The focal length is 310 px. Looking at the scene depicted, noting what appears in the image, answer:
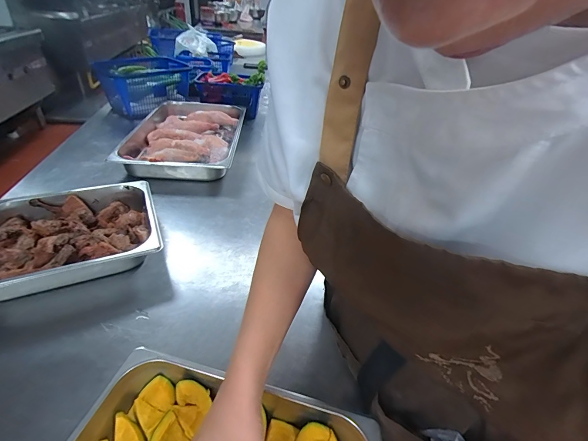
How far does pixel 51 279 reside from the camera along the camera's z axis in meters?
0.523

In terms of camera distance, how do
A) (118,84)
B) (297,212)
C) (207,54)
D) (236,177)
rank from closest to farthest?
(297,212)
(236,177)
(118,84)
(207,54)

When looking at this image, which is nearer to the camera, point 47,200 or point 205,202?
point 47,200

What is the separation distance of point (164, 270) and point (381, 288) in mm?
474

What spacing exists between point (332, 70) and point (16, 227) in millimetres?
647

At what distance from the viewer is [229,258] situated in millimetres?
640

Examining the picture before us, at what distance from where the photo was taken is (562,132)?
14.5 cm

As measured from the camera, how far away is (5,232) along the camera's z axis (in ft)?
1.823

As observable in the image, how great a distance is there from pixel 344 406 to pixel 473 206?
1.228 feet

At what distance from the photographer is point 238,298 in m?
0.562

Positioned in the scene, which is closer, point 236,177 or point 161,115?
point 236,177

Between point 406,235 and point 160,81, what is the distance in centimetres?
123.8

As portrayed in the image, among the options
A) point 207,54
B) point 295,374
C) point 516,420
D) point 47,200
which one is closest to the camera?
point 516,420

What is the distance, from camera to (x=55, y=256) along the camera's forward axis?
0.544 m

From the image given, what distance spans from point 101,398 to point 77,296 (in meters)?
0.265

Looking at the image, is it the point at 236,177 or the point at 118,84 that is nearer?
the point at 236,177

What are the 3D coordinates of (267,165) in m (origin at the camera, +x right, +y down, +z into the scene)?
(-0.031, -0.066, 0.370)

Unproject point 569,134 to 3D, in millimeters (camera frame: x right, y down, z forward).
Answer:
(128, -40, 146)

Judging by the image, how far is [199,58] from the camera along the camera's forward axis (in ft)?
5.003

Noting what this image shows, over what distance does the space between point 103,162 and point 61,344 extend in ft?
1.892

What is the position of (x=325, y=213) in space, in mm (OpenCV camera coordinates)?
(27, -6, 270)

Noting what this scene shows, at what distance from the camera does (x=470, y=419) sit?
31.9 cm

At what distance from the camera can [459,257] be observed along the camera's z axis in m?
0.179
